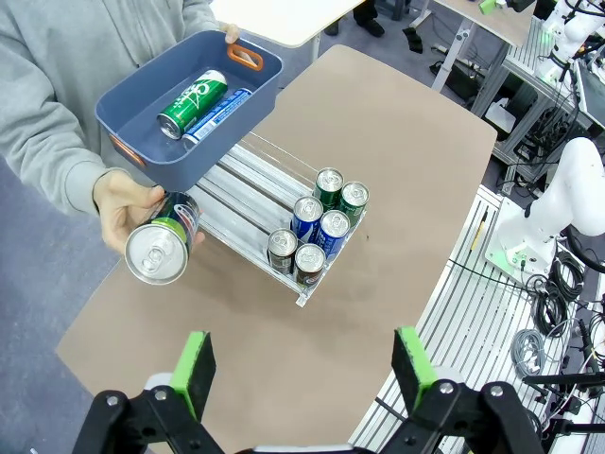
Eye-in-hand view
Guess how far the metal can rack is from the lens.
0.749 m.

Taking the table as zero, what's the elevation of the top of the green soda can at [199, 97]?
0.294 m.

